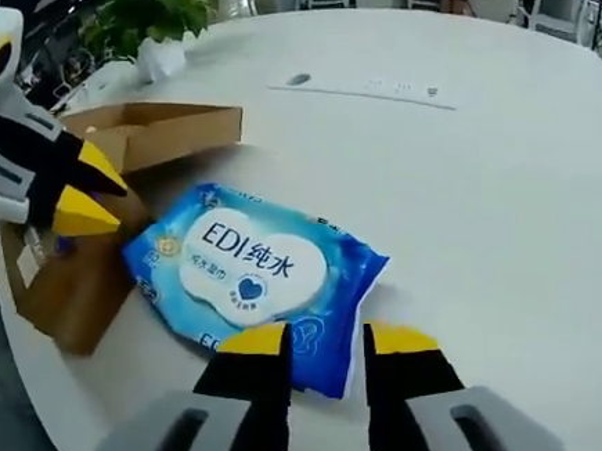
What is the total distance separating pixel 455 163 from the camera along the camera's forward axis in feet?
0.828

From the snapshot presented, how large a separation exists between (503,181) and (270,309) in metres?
0.233

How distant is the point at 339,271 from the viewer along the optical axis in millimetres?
177

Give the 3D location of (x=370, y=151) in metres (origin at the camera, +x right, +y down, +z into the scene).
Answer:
(0.071, -0.076, 0.289)

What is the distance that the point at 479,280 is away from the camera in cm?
18.1

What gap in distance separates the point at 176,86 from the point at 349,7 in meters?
2.782

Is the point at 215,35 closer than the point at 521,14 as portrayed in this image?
Yes

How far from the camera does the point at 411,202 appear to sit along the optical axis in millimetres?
238

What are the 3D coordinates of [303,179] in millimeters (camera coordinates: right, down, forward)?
(3, -45, 283)

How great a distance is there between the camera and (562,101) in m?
0.280

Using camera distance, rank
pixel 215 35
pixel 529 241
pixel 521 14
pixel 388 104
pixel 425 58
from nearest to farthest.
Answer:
pixel 529 241 < pixel 388 104 < pixel 425 58 < pixel 215 35 < pixel 521 14

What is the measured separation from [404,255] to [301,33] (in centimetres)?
66.5

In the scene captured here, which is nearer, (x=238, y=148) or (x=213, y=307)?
(x=213, y=307)

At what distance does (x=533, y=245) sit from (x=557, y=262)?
27mm

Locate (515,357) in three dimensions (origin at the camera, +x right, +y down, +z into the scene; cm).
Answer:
(13.7, 9.3, 13.9)

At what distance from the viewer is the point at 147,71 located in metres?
0.614

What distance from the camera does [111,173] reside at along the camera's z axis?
7.01 inches

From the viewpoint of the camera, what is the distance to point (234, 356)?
8.6cm

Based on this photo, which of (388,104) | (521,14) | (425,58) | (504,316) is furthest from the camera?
(521,14)

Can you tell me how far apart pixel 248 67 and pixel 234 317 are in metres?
0.526

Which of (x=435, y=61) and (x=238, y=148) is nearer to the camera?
(x=238, y=148)

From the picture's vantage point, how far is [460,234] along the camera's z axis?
20.7 centimetres

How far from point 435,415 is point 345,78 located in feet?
1.481
